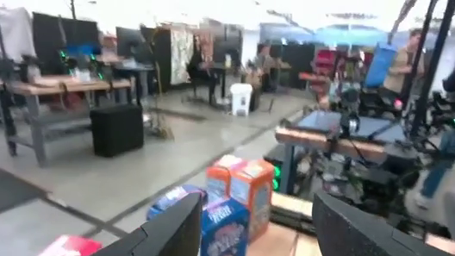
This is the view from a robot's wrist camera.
Is the hand placed to the left of the blue cereal box located at (226, 215)? nope
To get to the blue cereal box located at (226, 215), does the orange box located at (220, 171) need to travel up or down in the frame? down
If the gripper moves 620mm straight forward, do its fingertips overshoot the position level with the orange box located at (220, 171)? yep
Is the orange box located at (220, 171) over to the left of my hand? yep
Does 100mm of forward motion overshoot the blue cereal box located at (226, 215), in terms of where the gripper's fingertips end up? nope
